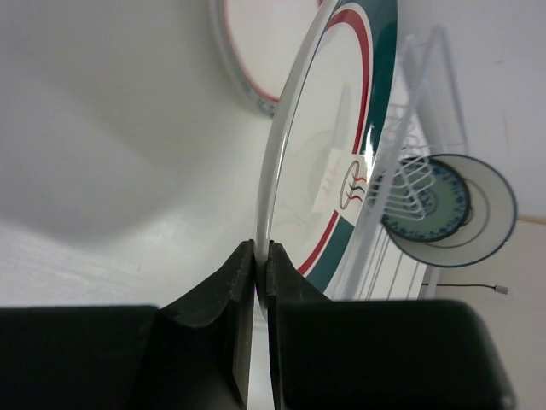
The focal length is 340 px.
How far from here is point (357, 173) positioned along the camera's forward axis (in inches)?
9.22

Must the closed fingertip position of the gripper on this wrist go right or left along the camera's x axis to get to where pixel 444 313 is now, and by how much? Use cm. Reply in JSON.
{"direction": "right", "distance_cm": 2.4}

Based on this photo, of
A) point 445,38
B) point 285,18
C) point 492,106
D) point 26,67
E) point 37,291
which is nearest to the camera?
point 26,67

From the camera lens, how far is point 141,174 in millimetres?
250

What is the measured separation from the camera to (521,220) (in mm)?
1061

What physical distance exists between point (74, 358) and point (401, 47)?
2.252ft

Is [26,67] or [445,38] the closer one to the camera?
[26,67]

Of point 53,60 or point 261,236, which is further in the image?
point 53,60

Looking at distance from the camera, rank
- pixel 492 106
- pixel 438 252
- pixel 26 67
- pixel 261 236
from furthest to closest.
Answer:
pixel 492 106
pixel 438 252
pixel 26 67
pixel 261 236

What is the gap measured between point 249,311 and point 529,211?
1.190 m

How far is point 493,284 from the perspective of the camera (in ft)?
3.374

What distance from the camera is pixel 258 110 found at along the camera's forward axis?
0.334 m

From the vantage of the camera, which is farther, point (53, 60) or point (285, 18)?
point (285, 18)

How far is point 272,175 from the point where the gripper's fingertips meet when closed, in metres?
0.040

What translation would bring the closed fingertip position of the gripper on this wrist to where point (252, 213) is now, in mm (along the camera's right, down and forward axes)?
(-18, -9, 203)

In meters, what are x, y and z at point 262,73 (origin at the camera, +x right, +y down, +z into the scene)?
(-0.014, -0.130, 0.330)

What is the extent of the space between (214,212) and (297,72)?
0.208 meters

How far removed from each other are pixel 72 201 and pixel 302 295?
19.5cm

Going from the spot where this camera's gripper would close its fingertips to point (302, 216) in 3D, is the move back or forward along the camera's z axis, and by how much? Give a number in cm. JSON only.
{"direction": "forward", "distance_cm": 5.0}

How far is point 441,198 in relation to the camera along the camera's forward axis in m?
0.538

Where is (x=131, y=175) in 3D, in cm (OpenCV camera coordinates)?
(-10.6, -2.2, 24.5)

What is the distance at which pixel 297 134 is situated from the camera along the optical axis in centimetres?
18.0

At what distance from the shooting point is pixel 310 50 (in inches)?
4.88

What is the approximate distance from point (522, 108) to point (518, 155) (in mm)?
168

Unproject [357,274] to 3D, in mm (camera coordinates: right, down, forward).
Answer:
(78, 66, 317)

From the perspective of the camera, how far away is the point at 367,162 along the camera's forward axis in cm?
24.0

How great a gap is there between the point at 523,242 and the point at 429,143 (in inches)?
21.14
